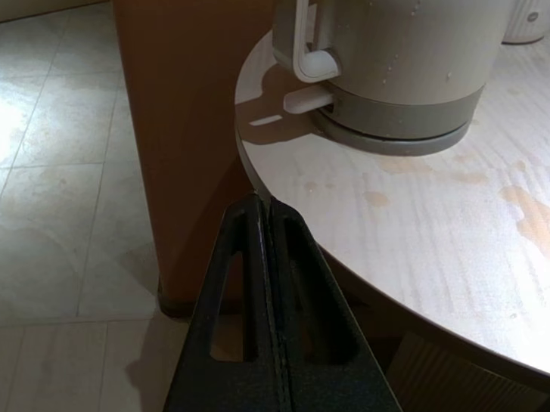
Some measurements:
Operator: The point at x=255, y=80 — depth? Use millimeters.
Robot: Approx. 500 mm.
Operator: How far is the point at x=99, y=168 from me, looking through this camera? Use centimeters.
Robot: Approx. 149.6 cm.
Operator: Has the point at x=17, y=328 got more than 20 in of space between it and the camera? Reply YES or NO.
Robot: YES.
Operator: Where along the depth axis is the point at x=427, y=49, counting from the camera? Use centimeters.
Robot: Approx. 36.2 cm.
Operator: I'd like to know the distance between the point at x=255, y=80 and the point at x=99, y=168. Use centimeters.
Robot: Approx. 112.8 cm.
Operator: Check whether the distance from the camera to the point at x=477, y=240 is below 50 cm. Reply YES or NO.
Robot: YES.
